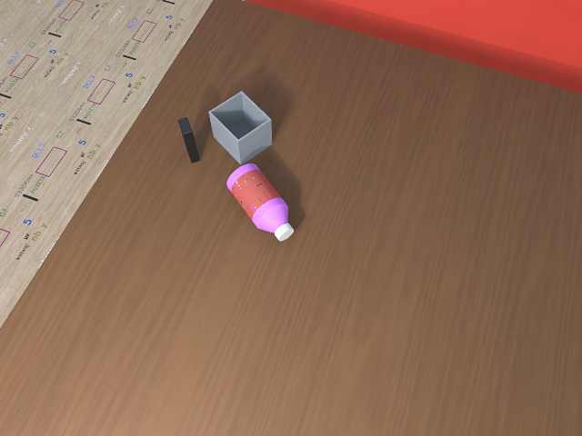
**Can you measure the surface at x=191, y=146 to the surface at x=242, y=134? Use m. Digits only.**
0.113

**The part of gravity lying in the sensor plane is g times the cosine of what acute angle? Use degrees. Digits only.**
63

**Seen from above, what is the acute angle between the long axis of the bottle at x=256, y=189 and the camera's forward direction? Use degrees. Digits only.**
36

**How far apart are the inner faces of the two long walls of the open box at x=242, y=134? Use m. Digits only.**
0.068

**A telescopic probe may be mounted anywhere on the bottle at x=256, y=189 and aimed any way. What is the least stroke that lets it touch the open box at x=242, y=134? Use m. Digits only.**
0.039

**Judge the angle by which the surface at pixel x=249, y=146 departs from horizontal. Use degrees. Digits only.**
90

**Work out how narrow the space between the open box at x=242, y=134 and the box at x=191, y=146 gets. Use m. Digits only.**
0.041

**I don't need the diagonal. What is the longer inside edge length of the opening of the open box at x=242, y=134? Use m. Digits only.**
0.078

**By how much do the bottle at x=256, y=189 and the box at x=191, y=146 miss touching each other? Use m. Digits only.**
0.090

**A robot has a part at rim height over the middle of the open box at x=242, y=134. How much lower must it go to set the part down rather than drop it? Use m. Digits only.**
0.071

